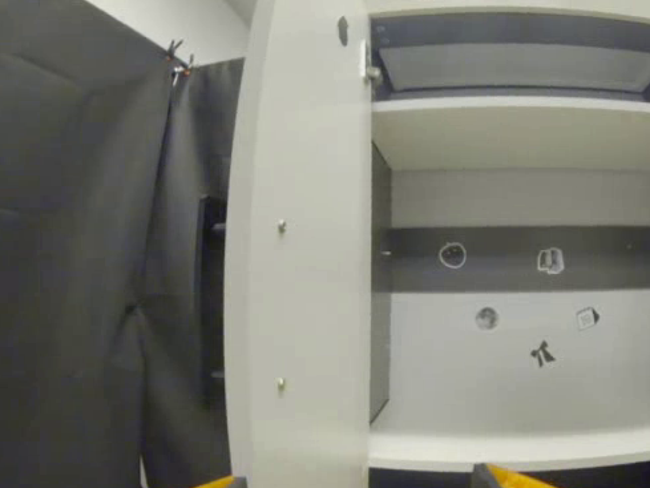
1. Tell me how far into the scene the point at x=214, y=100 sits, measured from the camera.
[A] 310.8 centimeters [B] 629.1 centimeters [C] 153.5 centimeters [D] 75.9 centimeters
D
2. distance camera the point at x=181, y=412
[A] 149.4 centimeters [B] 33.4 centimeters [C] 70.6 centimeters
C
3. How much distance separates the camera from the point at x=141, y=407?
[A] 72.3 centimeters [B] 131.5 centimeters [C] 39.8 centimeters
A
4. Depth reading at the point at x=169, y=423?
[A] 70.9 centimeters [B] 126.3 centimeters
A
5. Tell me the distance between the point at x=169, y=204 and the point at x=181, y=412.
[A] 20.8 centimeters [B] 44.1 centimeters
B
6. From the viewpoint of this shot, is the point at x=177, y=395 under 36 centimeters away?
[A] No [B] Yes
A
7. What's the spatial distance between the point at x=141, y=407 and the point at x=197, y=109?
[A] 108.2 centimeters [B] 66.4 centimeters
B
